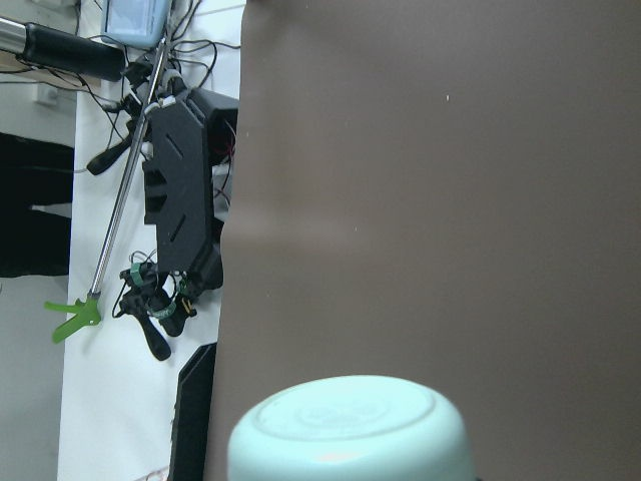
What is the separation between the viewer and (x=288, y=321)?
1.913 feet

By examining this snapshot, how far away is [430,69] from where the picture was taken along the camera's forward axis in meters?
0.461

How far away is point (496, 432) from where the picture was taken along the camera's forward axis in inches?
16.95

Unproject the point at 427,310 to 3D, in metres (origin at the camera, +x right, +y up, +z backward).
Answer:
(0.107, -0.067, -0.470)

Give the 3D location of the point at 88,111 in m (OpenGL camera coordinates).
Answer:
(-0.527, 0.298, -1.055)

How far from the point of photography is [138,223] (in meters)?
0.953

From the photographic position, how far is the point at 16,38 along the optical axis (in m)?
0.761

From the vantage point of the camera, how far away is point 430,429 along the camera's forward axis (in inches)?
8.06

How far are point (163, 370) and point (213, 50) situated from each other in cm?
61.0

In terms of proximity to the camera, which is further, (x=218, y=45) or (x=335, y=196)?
(x=218, y=45)

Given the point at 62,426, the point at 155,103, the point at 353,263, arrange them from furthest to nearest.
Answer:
the point at 62,426 → the point at 155,103 → the point at 353,263

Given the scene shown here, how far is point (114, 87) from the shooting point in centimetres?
96.4

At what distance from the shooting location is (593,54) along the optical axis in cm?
37.5

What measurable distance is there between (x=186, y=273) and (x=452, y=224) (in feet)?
1.333

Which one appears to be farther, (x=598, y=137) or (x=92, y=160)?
(x=92, y=160)

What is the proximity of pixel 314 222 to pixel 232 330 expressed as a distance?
206mm

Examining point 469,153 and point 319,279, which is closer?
point 469,153

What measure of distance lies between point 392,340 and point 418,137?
0.212 m

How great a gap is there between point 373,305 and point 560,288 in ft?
0.615

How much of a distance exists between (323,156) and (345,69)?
0.099 m

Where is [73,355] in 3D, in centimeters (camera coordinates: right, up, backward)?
(-61.9, -28.0, -116.5)

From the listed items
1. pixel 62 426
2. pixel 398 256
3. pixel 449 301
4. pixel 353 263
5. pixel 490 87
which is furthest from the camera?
pixel 62 426

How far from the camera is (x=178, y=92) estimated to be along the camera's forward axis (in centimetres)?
75.3
